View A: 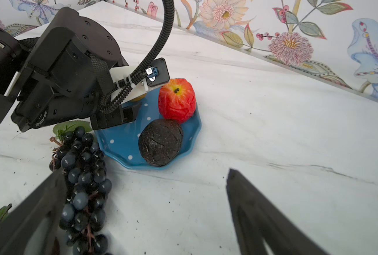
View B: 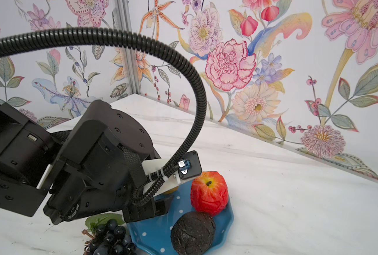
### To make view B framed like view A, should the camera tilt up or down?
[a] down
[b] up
[a] down

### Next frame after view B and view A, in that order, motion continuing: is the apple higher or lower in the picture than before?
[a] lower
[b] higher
[b] higher

